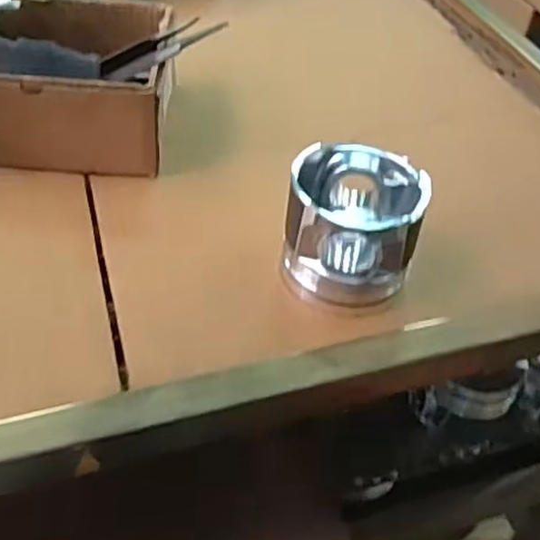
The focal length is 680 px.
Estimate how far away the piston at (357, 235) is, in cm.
50.6
